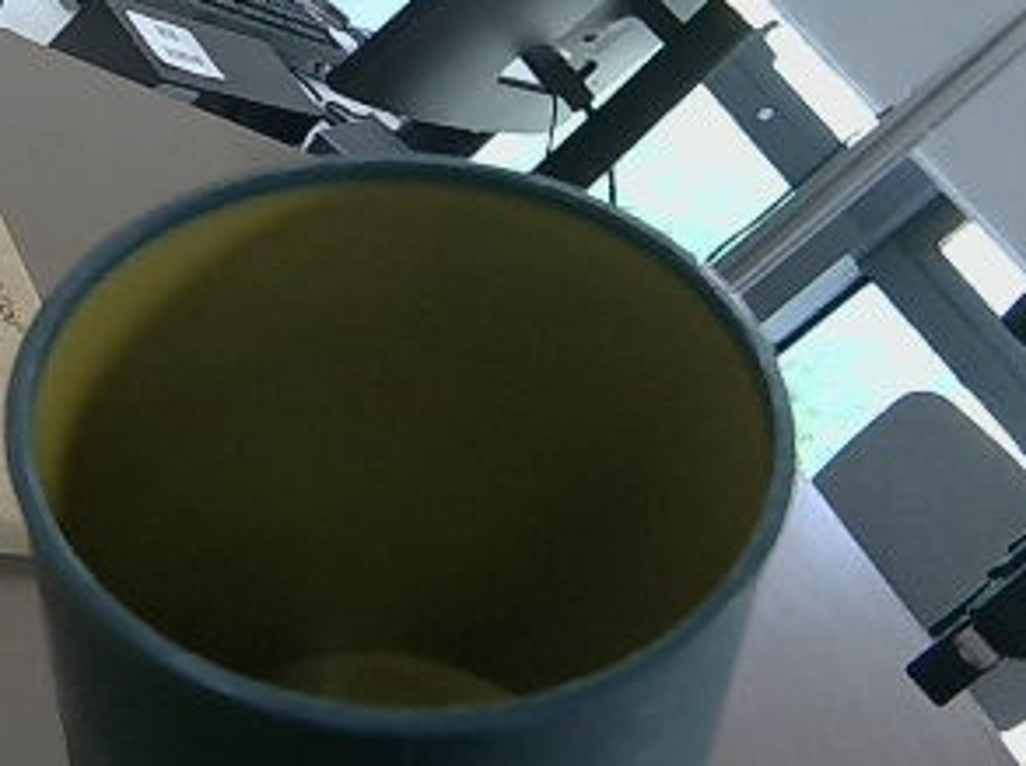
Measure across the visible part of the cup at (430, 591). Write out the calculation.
Actual size: about 6.4 cm
Endpoints: (43, 591), (747, 591)
Size in the image = 747 - 43 = 704 px
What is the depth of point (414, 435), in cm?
20.9
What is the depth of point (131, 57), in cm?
104.3
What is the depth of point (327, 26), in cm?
164.4
